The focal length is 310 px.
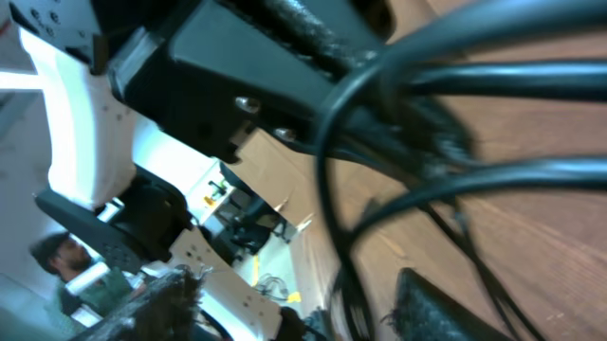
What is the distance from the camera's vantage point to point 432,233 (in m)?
0.570

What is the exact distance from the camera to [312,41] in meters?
0.077

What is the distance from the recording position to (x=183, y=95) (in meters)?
0.101

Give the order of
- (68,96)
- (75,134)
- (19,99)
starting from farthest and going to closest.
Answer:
(19,99) > (75,134) > (68,96)

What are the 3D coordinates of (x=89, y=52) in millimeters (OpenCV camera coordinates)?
(-127, -70, 184)

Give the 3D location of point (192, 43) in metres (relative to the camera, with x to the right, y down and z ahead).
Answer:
(-0.029, -0.034, 0.082)

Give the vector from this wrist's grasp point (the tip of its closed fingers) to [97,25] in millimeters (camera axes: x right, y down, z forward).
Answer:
(-110, -113, 70)

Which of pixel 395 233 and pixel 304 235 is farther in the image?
pixel 304 235

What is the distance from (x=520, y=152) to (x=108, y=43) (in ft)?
2.043

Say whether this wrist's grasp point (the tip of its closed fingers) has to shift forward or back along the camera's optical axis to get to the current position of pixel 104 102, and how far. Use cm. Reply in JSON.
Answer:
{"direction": "forward", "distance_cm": 14.1}

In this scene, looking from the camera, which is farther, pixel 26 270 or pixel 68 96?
pixel 26 270

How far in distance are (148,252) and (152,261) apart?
0.016 meters

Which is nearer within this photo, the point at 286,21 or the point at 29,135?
the point at 286,21

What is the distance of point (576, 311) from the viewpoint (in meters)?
0.329

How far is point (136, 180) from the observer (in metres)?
0.360

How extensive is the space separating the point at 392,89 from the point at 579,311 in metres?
0.418

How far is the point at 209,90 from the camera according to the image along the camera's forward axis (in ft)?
0.343

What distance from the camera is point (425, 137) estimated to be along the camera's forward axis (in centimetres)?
6.9

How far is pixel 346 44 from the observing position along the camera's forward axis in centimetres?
7.2

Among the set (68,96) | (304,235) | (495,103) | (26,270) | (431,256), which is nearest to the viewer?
(68,96)

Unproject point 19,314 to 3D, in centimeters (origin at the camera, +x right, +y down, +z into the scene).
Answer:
(-339.3, 174.8, 369.1)

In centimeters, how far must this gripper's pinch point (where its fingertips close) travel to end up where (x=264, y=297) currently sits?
38.1

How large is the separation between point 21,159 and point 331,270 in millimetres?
4872

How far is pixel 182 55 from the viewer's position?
0.270ft

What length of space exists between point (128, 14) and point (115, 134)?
5.13 inches

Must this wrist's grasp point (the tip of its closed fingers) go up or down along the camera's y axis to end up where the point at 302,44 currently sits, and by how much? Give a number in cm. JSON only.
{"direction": "up", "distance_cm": 6.8}

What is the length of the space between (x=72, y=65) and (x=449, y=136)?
23.8 centimetres
